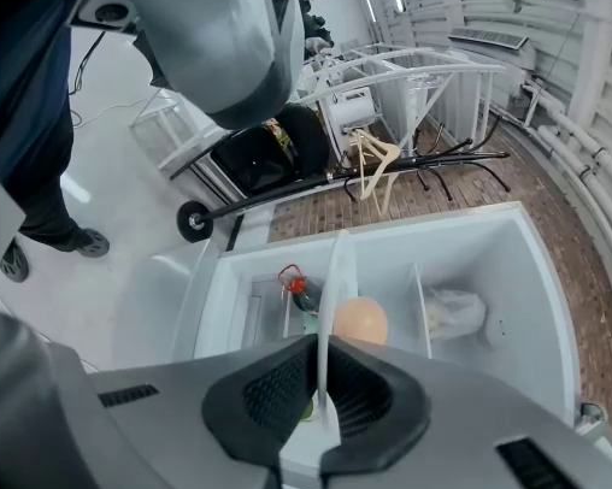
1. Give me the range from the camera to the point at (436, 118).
1.221 metres
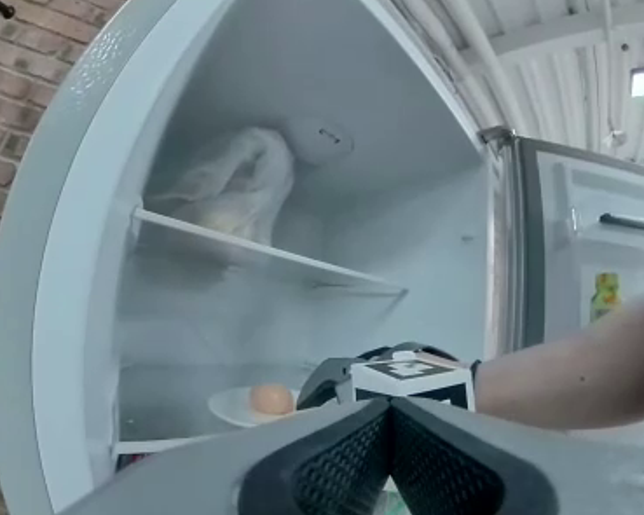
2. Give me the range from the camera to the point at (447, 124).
0.329 metres
